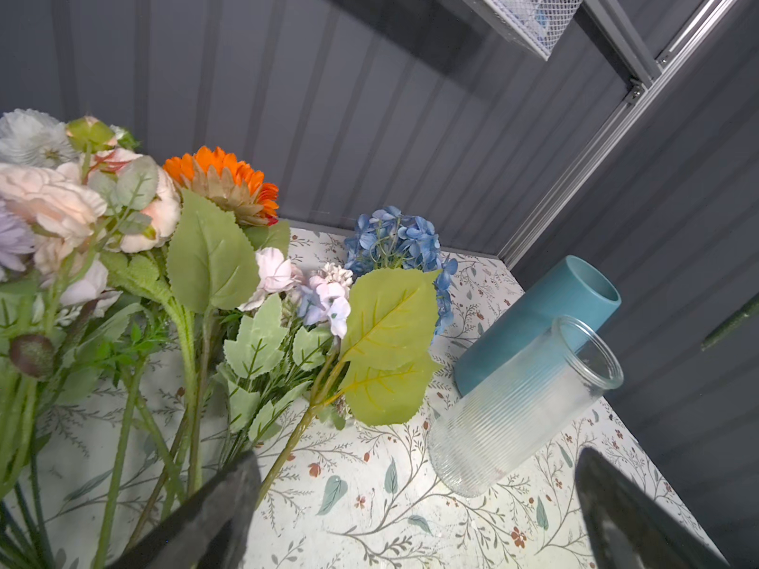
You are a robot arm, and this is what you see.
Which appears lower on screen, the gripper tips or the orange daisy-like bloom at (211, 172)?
the gripper tips
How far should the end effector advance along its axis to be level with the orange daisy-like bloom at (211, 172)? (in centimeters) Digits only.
23.0
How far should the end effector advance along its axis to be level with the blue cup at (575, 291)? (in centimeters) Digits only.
22.4
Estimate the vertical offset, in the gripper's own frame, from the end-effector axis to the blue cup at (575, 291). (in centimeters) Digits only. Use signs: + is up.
-6.3
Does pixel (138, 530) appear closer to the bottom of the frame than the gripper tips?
yes
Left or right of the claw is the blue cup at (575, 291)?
right
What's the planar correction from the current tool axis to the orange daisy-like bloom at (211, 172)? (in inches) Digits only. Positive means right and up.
[-6.9, 1.8]
